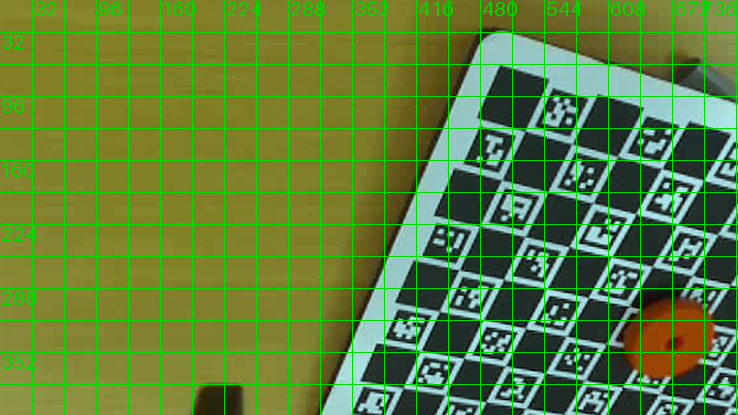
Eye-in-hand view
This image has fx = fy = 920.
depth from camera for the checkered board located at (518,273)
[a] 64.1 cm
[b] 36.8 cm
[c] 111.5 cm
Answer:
[b] 36.8 cm
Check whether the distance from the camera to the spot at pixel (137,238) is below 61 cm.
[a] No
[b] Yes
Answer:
[b] Yes
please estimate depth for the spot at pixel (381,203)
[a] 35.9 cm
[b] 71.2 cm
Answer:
[a] 35.9 cm
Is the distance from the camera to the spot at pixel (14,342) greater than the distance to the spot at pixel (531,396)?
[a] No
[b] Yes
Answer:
[a] No
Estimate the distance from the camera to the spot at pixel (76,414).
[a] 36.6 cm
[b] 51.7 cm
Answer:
[a] 36.6 cm
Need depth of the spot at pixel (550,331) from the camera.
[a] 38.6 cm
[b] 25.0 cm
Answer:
[a] 38.6 cm
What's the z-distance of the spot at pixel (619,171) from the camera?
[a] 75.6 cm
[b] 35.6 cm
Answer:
[b] 35.6 cm
